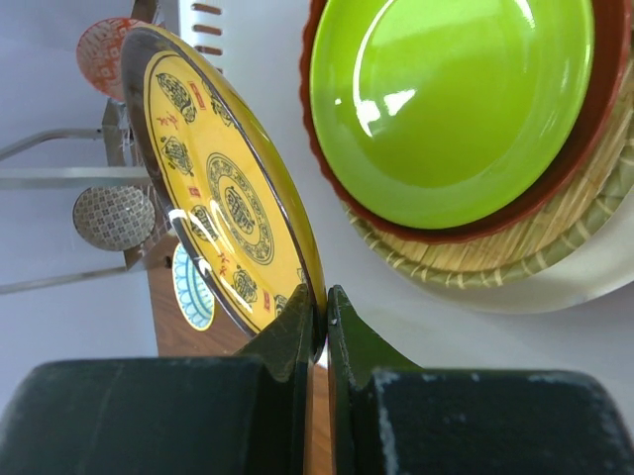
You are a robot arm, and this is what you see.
Operator: Estimate the distance between the camera and the surface at (463, 150). Roughly is fine. Use a full sentence.
Robot: The distance from the camera to the surface at (463, 150) is 7 inches.
Operator: Relative to the camera, is the surface at (232, 326) farther off than the surface at (306, 272)?
Robot: yes
Operator: ok so the surface at (150, 293) and the surface at (381, 76), which one is further away from the camera in this shot
Use a full sentence.
Robot: When the surface at (150, 293) and the surface at (381, 76) are compared by camera distance, the farther is the surface at (150, 293).
Operator: what depth is the surface at (225, 49) at
Roughly is fine. Use a full sentence.
Robot: The distance from the camera to the surface at (225, 49) is 10 inches.
Operator: Need depth of the surface at (487, 81) from the camera. Roughly is fine. Use a full sentence.
Robot: The surface at (487, 81) has a depth from the camera of 7 inches.
Operator: How far off is the surface at (225, 49) from the surface at (232, 326)? Roughly is fine. Use a full sentence.
Robot: The distance separating the surface at (232, 326) and the surface at (225, 49) is roughly 16 inches.
